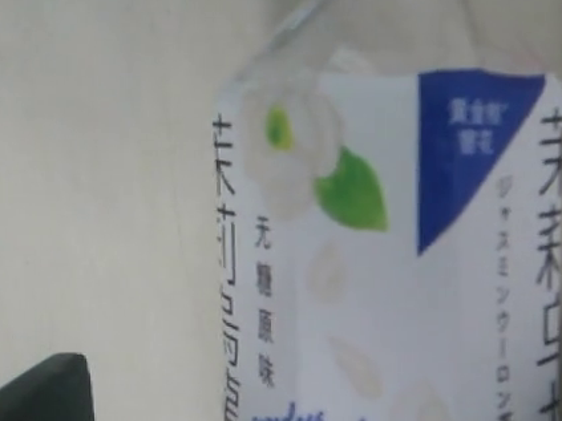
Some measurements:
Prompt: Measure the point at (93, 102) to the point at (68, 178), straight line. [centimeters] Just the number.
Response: 1.9

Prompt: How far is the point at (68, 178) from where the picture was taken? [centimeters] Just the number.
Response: 15.7

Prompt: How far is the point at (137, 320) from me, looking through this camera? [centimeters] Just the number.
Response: 16.1

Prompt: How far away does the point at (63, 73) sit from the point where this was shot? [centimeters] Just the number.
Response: 15.3

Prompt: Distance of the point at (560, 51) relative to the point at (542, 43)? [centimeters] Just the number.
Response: 0.4

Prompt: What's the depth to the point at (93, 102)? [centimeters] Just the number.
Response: 15.4

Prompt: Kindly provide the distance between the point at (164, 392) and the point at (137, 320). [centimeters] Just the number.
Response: 1.9

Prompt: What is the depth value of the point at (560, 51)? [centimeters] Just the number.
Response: 14.8

